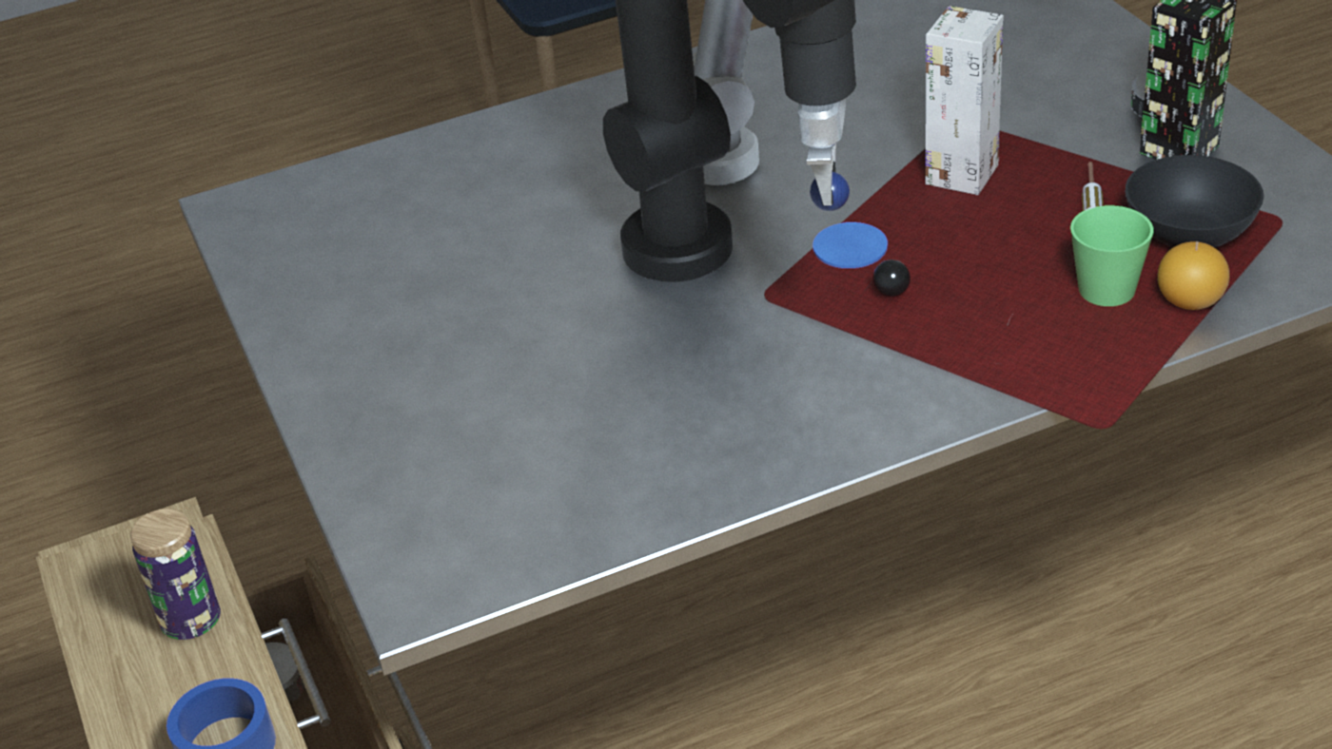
Q1. Determine whether the bowl at (x=1194, y=199) is located at a distance greater than 10 feet from the camera. Return a boolean.
A1. false

Q2. The ball at (x=837, y=193) vs the point at (x=1215, y=90), which is nearer the lens? Reply in plain English.
A2. The ball at (x=837, y=193) sits closer.

Q3. Let me know the depth of the point at (x=960, y=131). No need to be exact. Reply in plain English.
A3. Somewhere near 7 feet.

Q4. Please report the distance between the lens and the point at (x=673, y=212). No need to be exact. Reply in plain English.
A4. It's 7 feet away.

Q5. Give me the range from the camera to the point at (x=952, y=65). No need to be exact. Reply in plain English.
A5. It's 7 feet away.

